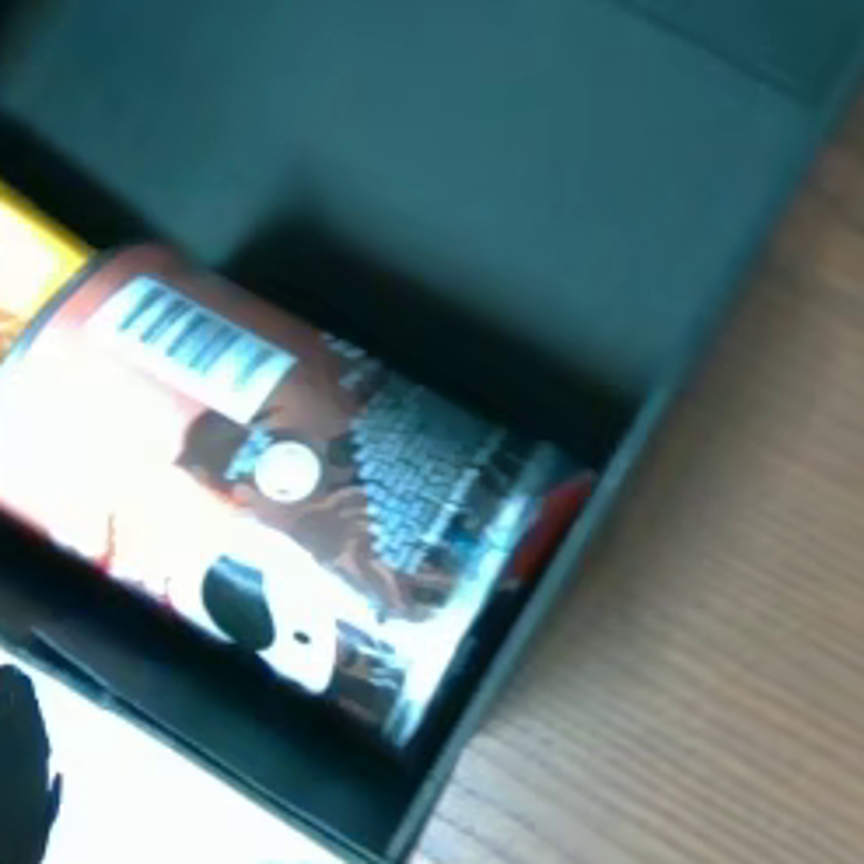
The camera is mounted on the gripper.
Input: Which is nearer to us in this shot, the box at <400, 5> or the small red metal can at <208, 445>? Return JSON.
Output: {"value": "small red metal can"}
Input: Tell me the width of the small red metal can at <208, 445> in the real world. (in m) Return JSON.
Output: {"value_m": 0.060}
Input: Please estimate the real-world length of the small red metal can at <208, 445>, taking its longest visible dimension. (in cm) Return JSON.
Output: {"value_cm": 10.2}
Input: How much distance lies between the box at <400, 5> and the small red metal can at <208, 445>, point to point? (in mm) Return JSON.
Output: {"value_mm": 127}
